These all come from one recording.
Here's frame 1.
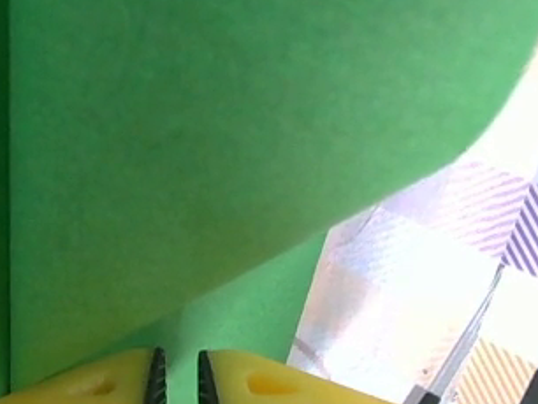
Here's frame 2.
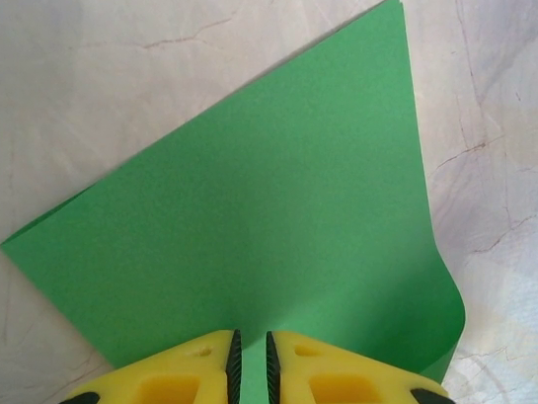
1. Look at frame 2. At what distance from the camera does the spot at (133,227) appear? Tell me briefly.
The spot at (133,227) sits 6.9 cm from the camera.
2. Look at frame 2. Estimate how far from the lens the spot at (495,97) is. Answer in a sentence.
The distance between the lens and the spot at (495,97) is 13.3 cm.
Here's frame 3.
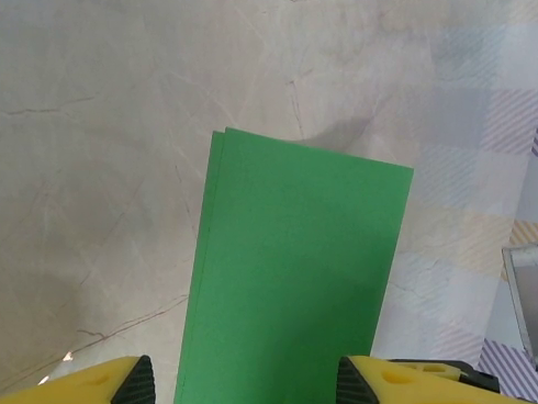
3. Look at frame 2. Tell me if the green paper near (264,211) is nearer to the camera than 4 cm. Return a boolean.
False
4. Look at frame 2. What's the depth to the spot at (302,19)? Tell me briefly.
The spot at (302,19) is at a depth of 7.9 cm.
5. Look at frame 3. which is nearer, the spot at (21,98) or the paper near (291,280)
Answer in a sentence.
Between the paper near (291,280) and the spot at (21,98), the nearer to the camera turns out to be the spot at (21,98).
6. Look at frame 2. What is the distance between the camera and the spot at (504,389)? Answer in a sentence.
In camera coordinates, the spot at (504,389) has a depth of 24.5 cm.
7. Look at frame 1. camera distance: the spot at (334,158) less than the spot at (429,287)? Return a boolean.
True
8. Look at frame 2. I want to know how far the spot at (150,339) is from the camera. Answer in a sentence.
Along the camera's viewing axis, the spot at (150,339) is 7.9 cm out.
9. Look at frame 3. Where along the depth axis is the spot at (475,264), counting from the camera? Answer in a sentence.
The camera is separated from the spot at (475,264) by 42.8 cm.
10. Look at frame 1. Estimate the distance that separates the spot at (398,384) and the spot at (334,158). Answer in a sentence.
The spot at (398,384) and the spot at (334,158) sit about 33.0 cm from each other.
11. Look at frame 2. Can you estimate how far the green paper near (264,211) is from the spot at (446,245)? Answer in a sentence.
The distance of the spot at (446,245) from the green paper near (264,211) is about 8.8 cm.
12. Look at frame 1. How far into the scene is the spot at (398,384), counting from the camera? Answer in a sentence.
The estimated depth of the spot at (398,384) from the camera is 37.3 cm.
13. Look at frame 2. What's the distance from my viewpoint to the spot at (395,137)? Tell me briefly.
The spot at (395,137) is at a depth of 10.7 cm.
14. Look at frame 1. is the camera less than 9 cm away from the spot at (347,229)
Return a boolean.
False
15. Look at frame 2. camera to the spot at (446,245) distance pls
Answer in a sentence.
From where the picture was taken, the spot at (446,245) is about 14.4 cm away.
